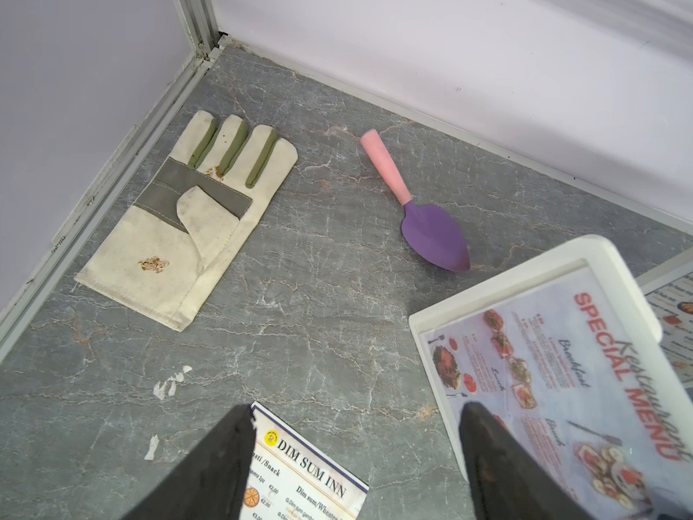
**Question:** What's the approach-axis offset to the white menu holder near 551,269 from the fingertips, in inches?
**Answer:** About 5.0 in.

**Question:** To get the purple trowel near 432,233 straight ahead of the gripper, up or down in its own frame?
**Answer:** You'd move down.

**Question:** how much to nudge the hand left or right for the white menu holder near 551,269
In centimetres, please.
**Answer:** 14.9 cm to the right, approximately.

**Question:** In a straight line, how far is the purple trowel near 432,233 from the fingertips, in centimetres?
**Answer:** It measures 31.7 cm.

